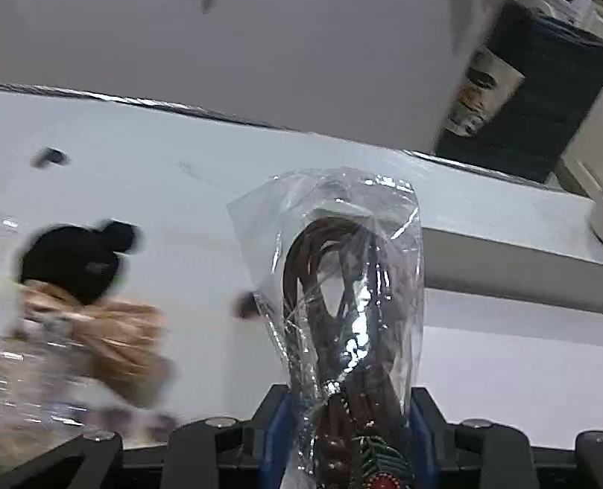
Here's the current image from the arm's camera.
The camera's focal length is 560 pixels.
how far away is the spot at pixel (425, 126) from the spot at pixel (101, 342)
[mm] 1137 millimetres
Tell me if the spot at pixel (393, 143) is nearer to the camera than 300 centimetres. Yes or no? yes
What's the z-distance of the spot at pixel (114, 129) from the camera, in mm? 507 millimetres
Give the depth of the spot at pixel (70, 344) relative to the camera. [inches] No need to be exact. 11 inches
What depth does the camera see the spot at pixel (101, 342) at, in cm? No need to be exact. 30 centimetres
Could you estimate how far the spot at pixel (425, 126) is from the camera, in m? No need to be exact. 1.30 metres
